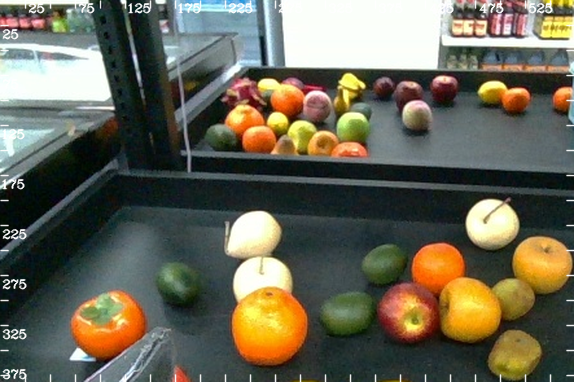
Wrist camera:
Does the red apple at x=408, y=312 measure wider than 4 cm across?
yes
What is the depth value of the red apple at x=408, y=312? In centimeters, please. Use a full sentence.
The depth of the red apple at x=408, y=312 is 66.9 cm.
